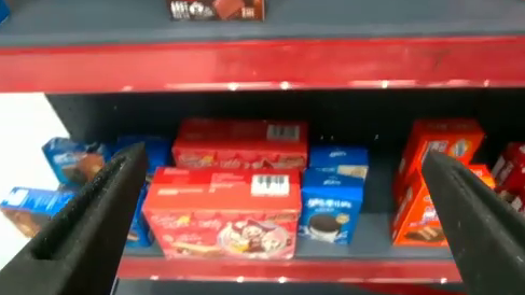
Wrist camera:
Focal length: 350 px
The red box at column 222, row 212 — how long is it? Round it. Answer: 24 cm.
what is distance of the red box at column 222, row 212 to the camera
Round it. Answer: 53 cm.
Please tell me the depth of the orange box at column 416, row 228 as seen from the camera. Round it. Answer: 60 cm.
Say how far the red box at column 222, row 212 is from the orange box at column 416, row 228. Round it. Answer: 33 cm.
